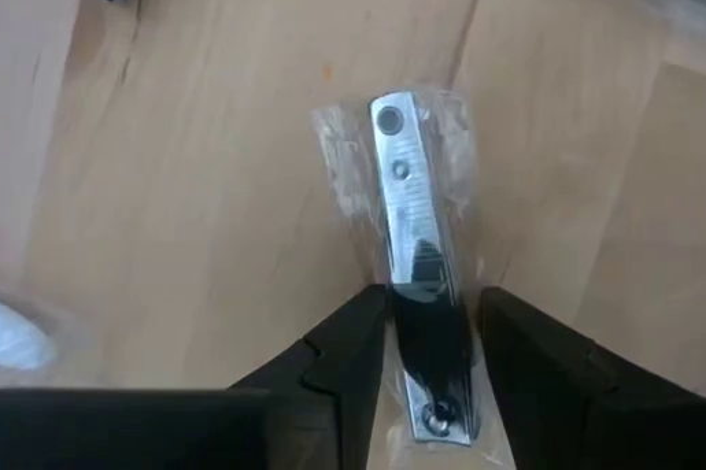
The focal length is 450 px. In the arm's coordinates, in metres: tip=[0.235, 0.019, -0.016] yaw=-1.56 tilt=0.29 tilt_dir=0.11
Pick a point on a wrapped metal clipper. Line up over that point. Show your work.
Wrapped metal clipper: pixel (413, 236)
Going straight down, the gripper lands at: (443, 302)
Gap right in the image ≈ -0.007 m
Gap up in the image ≈ 0.016 m
Image right, in the arm's axes = (cos(yaw), sin(yaw)) = (cos(-1.56), sin(-1.56)) = (0.011, -1.000)
Image up, in the arm's axes = (-sin(yaw), cos(yaw)) = (1.000, 0.011)
Move = gap right × image right + gap up × image up = -0.007 × (0.011, -1.000) + 0.016 × (1.000, 0.011) = (0.016, 0.007) m
New position = tip + move = (0.235, 0.019) + (0.016, 0.007) = (0.251, 0.026) m
Length of the move = √(0.016² + 0.007²) = 0.017 m
Lined up to begin with (within 0.02 m)? 0.017 < 0.02, so yes
